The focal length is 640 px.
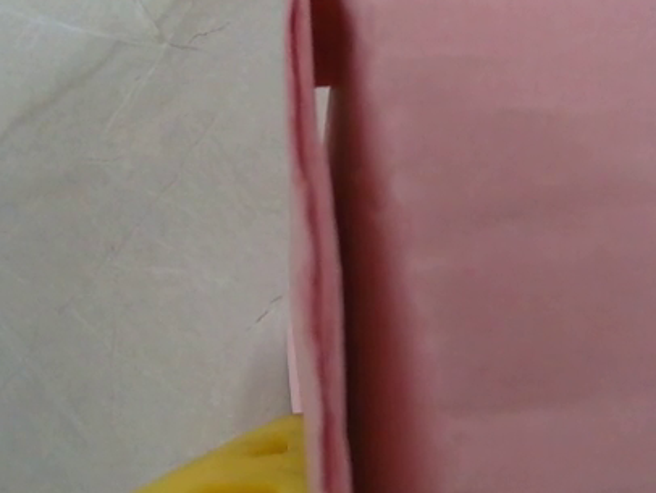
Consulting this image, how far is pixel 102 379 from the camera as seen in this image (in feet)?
0.42

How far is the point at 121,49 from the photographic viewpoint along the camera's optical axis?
5.55 inches

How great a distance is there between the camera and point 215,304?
0.13 m

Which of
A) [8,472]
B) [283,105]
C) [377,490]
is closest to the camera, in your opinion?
[377,490]

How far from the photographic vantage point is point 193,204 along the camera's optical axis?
0.14m

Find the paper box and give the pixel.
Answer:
(595, 230)

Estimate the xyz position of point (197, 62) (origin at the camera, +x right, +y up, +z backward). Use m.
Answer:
(-0.030, 0.042, -0.143)

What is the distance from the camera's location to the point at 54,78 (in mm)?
138

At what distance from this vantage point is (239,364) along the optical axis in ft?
0.43

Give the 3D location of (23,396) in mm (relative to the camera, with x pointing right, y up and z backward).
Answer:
(-59, -29, -124)

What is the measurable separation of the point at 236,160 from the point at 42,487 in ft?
0.25

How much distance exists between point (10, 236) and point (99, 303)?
2.3cm

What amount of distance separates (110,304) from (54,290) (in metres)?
0.01

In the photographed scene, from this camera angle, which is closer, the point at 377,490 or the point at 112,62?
the point at 377,490

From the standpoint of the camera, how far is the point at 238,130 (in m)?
0.14

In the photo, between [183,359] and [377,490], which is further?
[183,359]

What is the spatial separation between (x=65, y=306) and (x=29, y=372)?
14mm

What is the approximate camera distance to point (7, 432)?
12.3 cm
